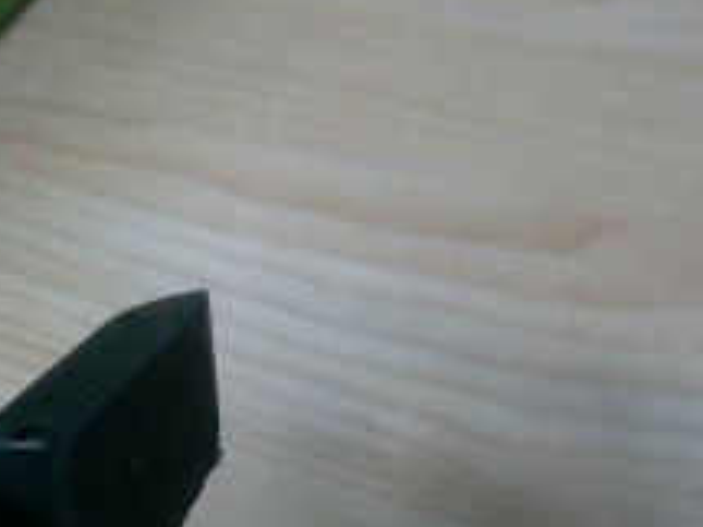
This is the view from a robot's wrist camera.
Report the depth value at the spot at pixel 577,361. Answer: roughly 6 inches
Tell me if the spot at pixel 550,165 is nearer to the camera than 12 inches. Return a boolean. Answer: true
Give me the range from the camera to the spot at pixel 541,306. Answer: roughly 7 inches
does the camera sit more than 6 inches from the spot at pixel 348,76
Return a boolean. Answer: true
